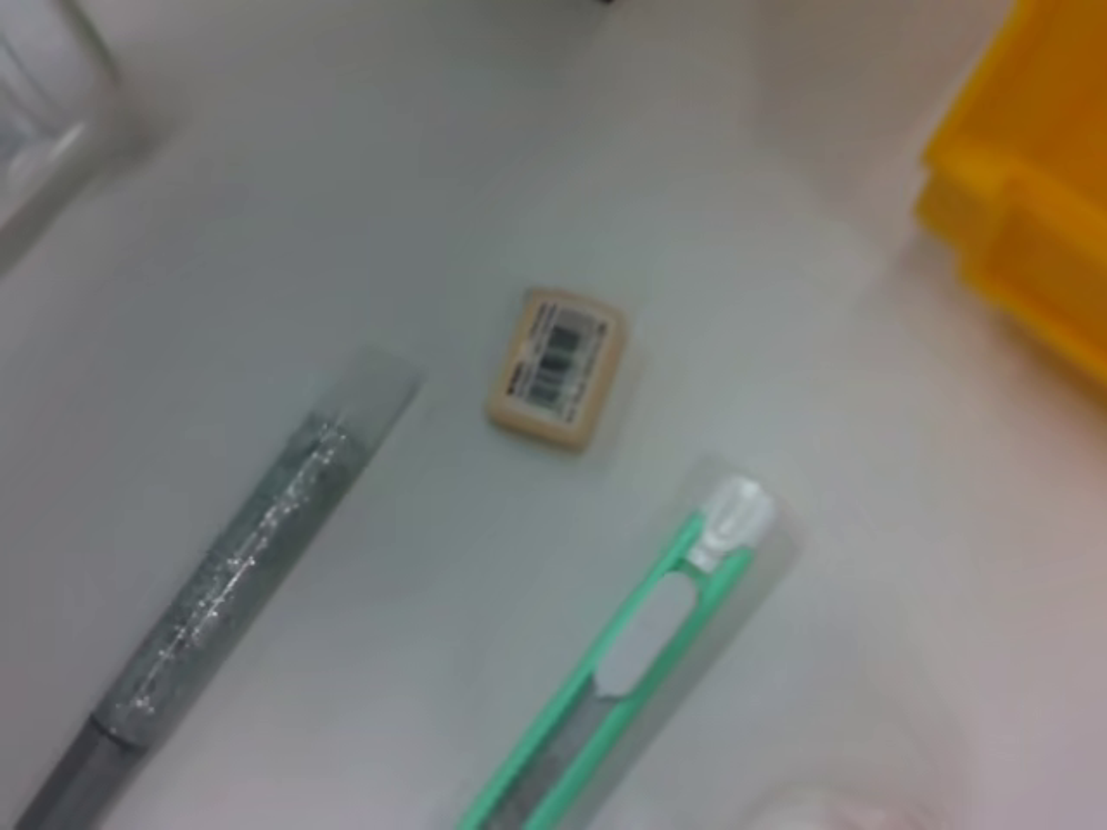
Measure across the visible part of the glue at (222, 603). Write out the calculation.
True size: about 1.7 cm
Edge pixels: (188, 578), (251, 624)
Apparent size = sqrt((251 - 188)^2 + (624 - 578)^2) = 78 px
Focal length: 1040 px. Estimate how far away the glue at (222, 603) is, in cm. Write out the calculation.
Distance from the camera = focal length * true size / apparent size = 1040 * 1.7 / 78 = 22.7 cm
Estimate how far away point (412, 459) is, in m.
0.232
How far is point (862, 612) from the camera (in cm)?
21.5
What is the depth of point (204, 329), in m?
0.245
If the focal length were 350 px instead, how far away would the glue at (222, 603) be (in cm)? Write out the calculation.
Distance from the camera = focal length * true size / apparent size = 350 * 1.7 / 78 = 7.6 cm
